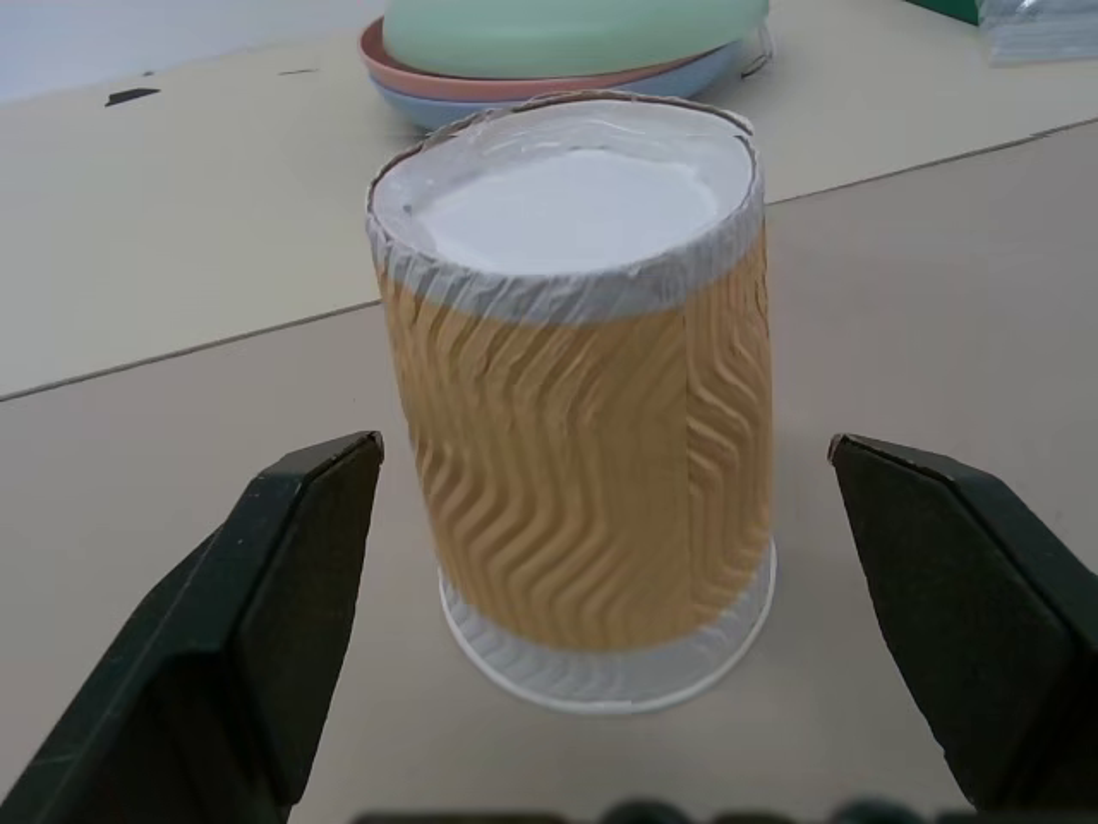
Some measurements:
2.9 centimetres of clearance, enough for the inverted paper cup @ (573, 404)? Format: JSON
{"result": false}

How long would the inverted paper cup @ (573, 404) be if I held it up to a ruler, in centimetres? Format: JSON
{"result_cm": 11.1}

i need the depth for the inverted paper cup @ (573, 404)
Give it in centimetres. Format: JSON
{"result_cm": 9.0}

